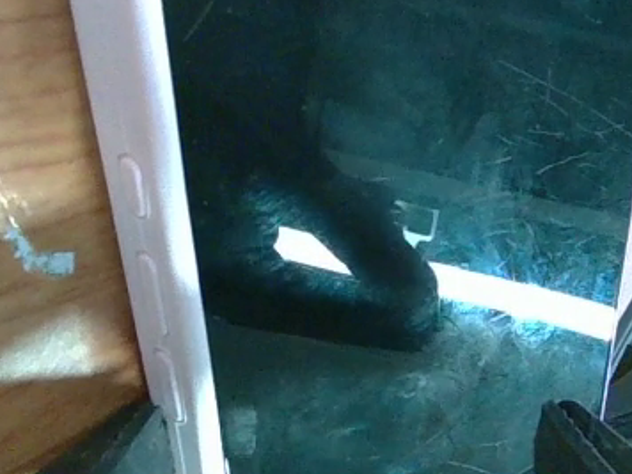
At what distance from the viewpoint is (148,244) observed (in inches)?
3.08

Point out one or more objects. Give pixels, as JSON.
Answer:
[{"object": "dark glass screen", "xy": [419, 208]}]

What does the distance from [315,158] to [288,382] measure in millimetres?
31

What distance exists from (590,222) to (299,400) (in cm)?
5.1

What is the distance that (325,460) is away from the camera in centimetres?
10.1

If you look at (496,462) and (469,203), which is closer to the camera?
(469,203)

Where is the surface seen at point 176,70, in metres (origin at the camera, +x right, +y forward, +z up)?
(-0.014, 0.068, 0.016)

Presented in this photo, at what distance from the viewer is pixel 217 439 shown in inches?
3.55

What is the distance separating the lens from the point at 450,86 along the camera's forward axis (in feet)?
0.28

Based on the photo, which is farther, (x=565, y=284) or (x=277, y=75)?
(x=565, y=284)

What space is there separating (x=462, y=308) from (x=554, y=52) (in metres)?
0.04

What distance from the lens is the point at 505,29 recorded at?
84mm

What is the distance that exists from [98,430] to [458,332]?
51 millimetres

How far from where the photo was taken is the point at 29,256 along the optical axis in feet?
0.24

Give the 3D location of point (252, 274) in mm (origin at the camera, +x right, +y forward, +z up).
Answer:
(-7, 83, -4)

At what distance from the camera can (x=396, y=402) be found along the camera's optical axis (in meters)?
0.10

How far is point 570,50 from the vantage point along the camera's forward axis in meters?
0.09
